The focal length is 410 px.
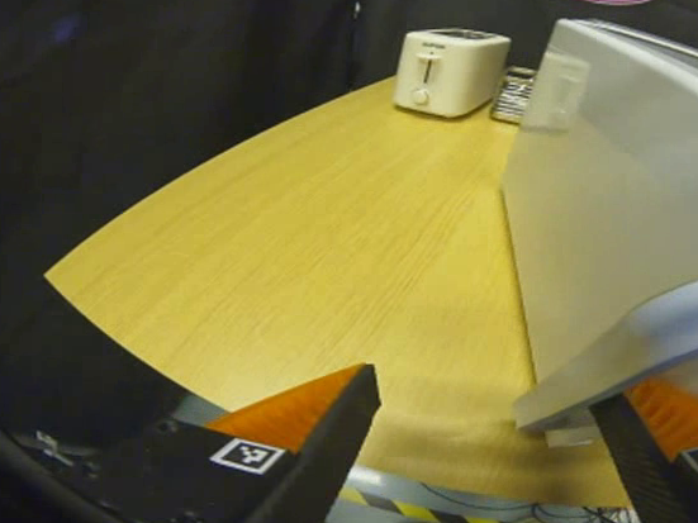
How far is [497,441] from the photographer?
0.739ft

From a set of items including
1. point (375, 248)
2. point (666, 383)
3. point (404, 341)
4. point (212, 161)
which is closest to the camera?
point (666, 383)

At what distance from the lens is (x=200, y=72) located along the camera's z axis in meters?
0.59

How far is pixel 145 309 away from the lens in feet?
1.04

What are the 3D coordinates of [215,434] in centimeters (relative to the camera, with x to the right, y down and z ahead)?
(-3.9, 5.1, 9.5)

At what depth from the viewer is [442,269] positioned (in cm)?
34.7

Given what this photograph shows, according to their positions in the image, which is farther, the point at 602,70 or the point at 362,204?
the point at 362,204

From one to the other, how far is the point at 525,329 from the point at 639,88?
22.2 cm

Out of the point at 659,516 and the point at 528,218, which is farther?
the point at 528,218

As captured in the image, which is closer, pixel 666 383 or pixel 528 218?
pixel 666 383

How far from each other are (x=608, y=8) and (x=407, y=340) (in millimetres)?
713

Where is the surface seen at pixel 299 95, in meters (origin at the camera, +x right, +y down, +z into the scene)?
(-0.131, -0.398, 0.820)

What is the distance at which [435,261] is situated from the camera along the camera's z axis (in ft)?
1.17

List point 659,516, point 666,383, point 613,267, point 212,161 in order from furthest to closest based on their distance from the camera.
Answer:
point 212,161
point 613,267
point 666,383
point 659,516

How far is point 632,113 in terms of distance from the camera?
14.0cm

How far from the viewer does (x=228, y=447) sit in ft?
0.29

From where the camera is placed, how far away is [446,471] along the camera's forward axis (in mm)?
215

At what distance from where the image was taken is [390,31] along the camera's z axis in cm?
74.2

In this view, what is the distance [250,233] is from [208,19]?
1.474 feet

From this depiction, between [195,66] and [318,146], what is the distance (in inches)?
11.80

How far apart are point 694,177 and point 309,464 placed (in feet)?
0.51

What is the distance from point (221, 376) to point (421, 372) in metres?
0.14

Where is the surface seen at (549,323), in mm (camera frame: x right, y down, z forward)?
(127, 48, 236)
